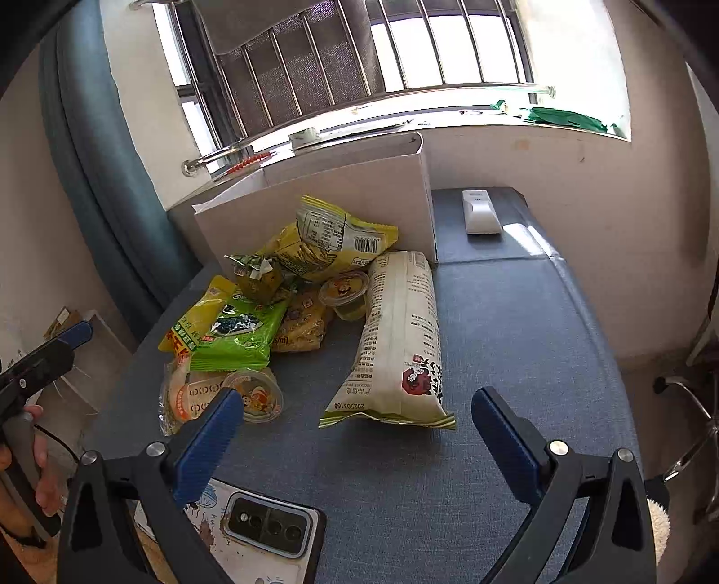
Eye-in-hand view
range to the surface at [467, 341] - 20cm
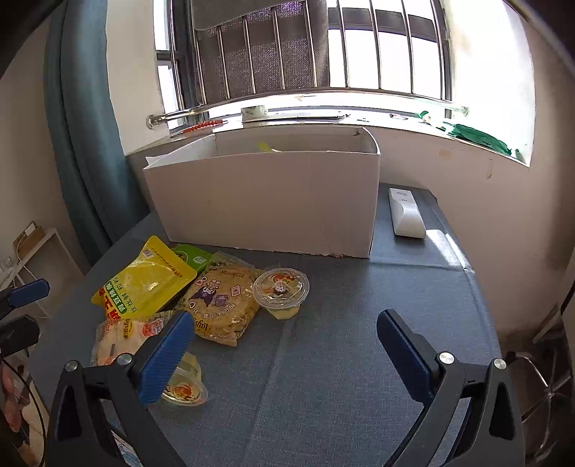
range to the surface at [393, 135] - 35cm
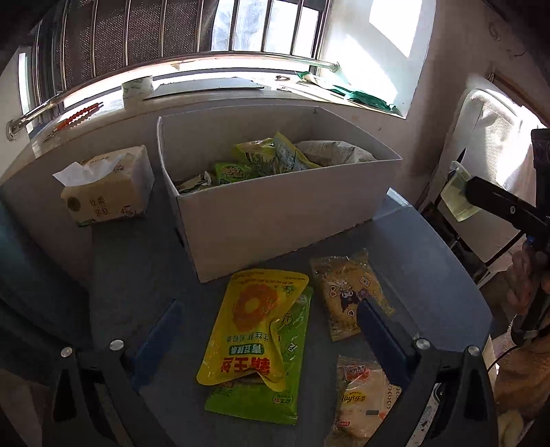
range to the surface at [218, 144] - 31cm
